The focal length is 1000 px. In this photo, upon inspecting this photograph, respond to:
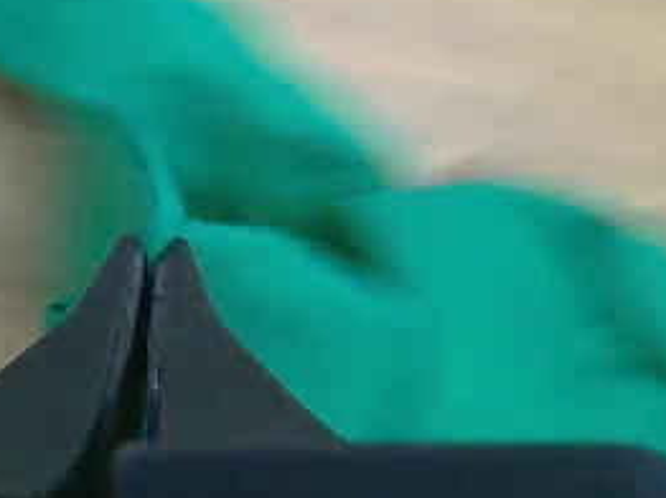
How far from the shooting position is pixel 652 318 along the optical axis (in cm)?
42.3

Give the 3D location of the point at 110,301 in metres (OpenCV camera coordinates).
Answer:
(-0.026, 0.006, 0.114)

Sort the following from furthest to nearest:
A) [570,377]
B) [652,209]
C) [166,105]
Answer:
1. [652,209]
2. [570,377]
3. [166,105]

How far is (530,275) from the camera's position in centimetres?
40.8

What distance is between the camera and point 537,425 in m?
0.397

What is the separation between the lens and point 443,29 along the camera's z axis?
44.7cm

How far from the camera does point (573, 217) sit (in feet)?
1.421

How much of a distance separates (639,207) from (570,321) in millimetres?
105

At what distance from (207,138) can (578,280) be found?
6.67 inches

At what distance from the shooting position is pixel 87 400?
86mm

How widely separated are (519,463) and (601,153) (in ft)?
1.535

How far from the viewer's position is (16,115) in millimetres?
356

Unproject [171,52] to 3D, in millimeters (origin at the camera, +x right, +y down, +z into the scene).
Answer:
(-53, -65, 322)

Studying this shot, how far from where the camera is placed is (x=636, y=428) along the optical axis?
422mm

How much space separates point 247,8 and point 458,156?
0.378 feet

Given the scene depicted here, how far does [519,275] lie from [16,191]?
7.75 inches

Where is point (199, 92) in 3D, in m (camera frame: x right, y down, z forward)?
(-0.045, -0.053, 0.332)

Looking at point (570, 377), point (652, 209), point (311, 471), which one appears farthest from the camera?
point (652, 209)

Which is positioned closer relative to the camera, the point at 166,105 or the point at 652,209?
the point at 166,105

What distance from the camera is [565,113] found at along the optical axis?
0.476m

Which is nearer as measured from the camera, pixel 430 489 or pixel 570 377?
pixel 430 489

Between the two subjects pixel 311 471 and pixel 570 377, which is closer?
pixel 311 471

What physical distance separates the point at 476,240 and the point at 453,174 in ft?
0.182
